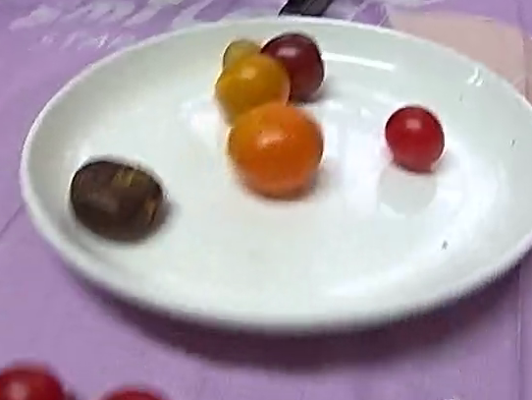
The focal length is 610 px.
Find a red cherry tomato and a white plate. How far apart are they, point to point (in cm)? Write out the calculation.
Red cherry tomato: pixel (412, 133), depth ≈ 28.0 cm
White plate: pixel (380, 244), depth ≈ 25.9 cm
Gap in the image plane ≈ 5.7 cm
Depth gap = 28.0 - 25.9 = 2.1 cm
Total distance = √(gap in the image plane² + depth gap²) = √(5.7² + 2.1²) = 6.1 cm
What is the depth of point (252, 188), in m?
0.27
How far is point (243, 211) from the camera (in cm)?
27.4
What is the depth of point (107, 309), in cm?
23.7
